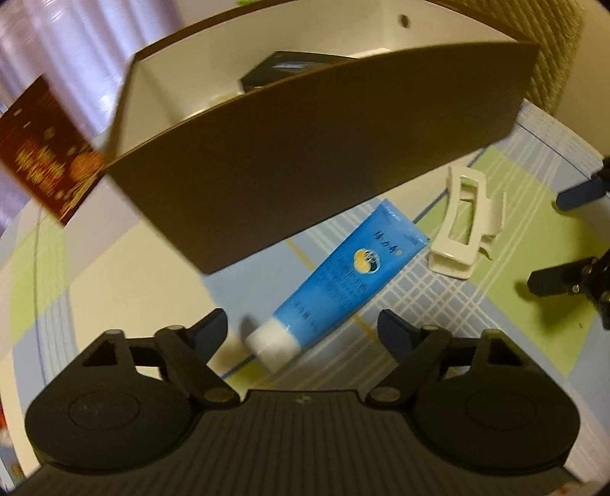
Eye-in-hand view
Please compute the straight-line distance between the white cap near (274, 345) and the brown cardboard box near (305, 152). 10.8 cm
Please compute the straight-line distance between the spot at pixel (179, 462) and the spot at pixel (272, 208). 15.3 cm
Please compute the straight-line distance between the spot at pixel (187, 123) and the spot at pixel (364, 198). 14.5 cm
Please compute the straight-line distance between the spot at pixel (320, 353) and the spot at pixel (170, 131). 14.9 cm
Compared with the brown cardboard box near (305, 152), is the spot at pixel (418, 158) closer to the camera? nope
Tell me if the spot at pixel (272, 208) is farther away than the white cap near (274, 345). yep
